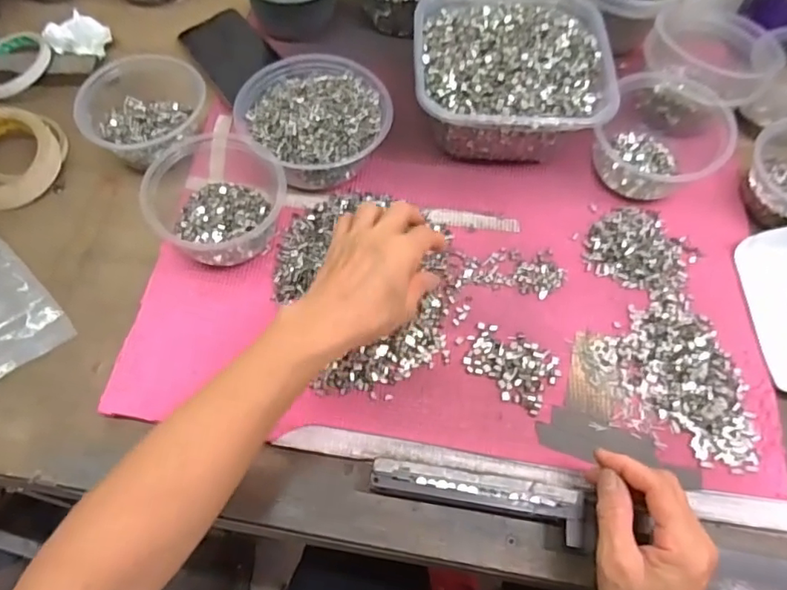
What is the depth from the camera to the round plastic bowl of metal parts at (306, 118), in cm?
52.3
